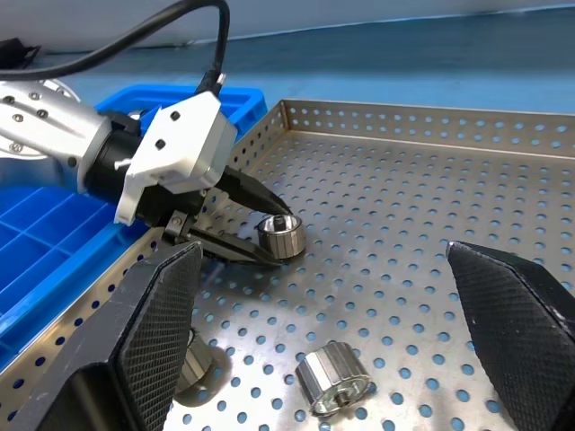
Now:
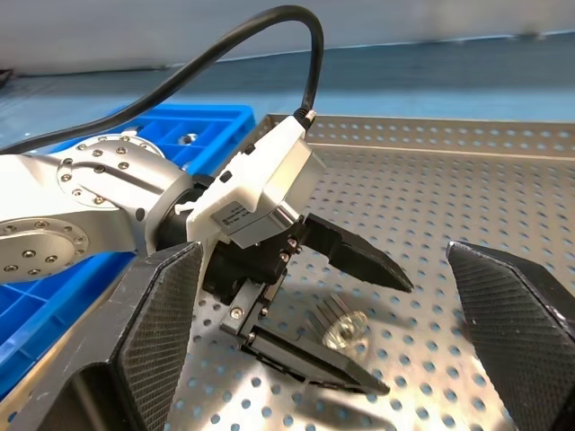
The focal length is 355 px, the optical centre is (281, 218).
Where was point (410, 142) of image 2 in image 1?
[449, 137]
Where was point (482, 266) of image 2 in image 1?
on the gripper
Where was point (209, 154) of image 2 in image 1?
hidden
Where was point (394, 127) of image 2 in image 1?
[431, 118]
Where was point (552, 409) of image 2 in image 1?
on the gripper
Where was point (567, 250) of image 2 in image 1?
out of view
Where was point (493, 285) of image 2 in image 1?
on the gripper
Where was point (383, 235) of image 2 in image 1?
[405, 257]
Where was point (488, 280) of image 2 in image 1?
on the gripper
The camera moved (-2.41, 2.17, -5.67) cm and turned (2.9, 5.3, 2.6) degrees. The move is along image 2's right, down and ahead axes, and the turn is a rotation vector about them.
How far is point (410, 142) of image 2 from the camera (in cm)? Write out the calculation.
In image 1: (449, 137)
Lens distortion: small
Corrected for the turn = (449, 137) rotated by (-2.9, -5.3, -2.6) degrees = (406, 152)
Shift in y = 152 - 142 = 10 px
Pixels from centre = 152 - 218 = -66 px
Depth = (focal length * move down - pixels from centre * move ahead) / shift = (355 * 2.17 - (-66) * (-5.67)) / 10 = (770.35 - 374.22) / 10 = 396.13 / 10 = 39.6 cm
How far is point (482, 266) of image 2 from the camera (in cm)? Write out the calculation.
In image 1: it moves with the camera, so can't triangulate
Depth by eye: about 8.8 cm
